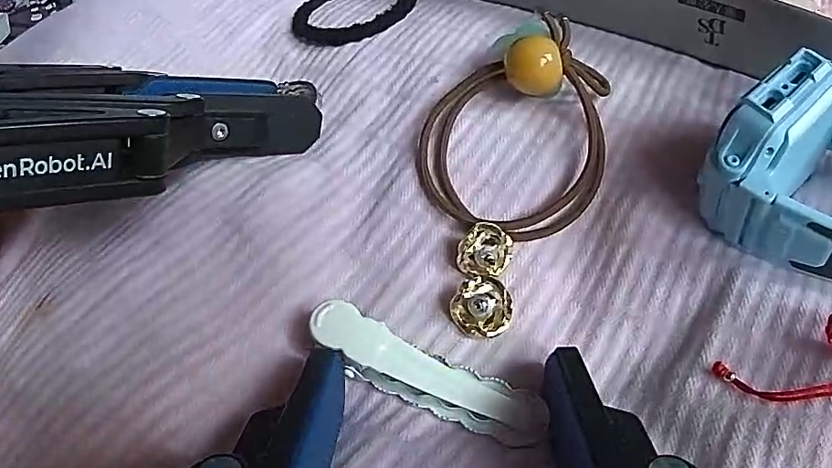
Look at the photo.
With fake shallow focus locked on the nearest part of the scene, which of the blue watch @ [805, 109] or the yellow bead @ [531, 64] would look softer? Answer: The yellow bead.
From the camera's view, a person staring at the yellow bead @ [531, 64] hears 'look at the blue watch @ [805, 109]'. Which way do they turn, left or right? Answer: Right.
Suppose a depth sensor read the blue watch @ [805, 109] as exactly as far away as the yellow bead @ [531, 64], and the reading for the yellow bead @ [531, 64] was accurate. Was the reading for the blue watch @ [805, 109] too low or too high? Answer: Too high.
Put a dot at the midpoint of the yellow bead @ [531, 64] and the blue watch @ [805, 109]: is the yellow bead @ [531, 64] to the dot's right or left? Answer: Left.
